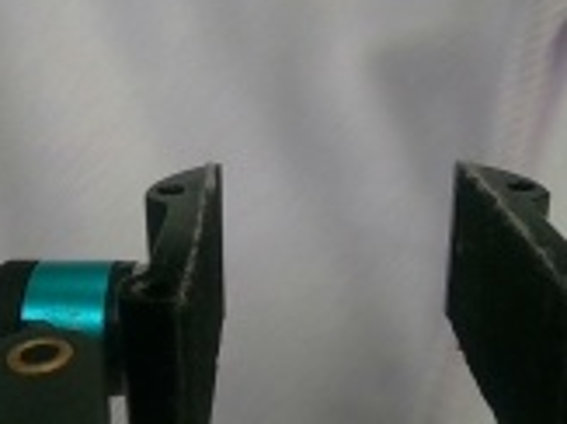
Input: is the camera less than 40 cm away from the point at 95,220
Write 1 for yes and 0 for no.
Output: 1
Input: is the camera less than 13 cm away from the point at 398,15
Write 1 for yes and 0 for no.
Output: 0
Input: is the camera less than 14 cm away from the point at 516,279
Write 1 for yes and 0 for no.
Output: 1
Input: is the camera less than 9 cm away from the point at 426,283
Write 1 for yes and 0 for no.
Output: 0
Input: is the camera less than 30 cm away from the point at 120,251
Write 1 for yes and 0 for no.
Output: 1
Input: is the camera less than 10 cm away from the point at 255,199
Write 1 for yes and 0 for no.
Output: 0
